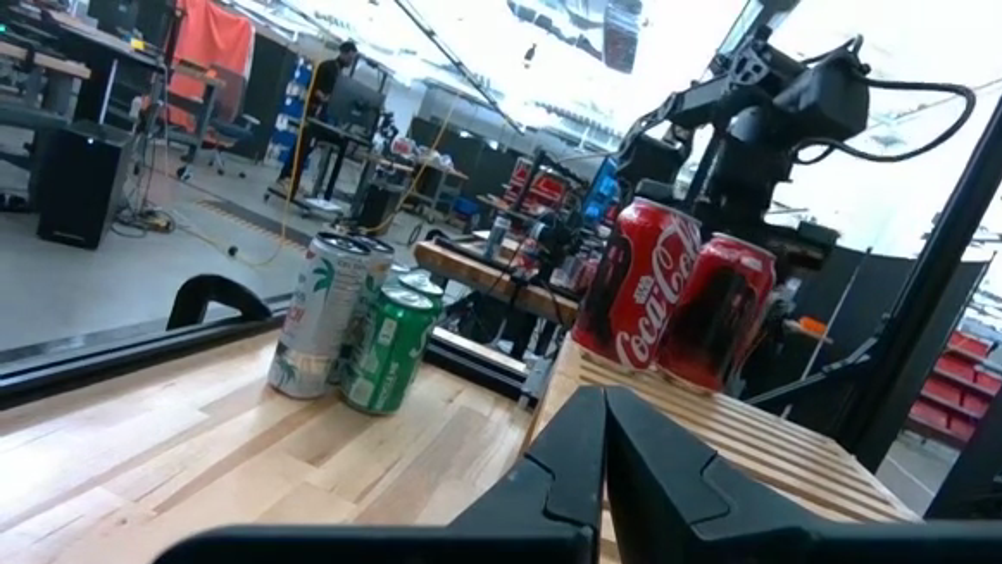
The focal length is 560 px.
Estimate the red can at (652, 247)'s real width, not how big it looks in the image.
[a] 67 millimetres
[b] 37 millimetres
[a] 67 millimetres

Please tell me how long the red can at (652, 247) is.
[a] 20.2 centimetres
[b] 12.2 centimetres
[b] 12.2 centimetres

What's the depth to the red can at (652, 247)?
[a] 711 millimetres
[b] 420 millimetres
[b] 420 millimetres

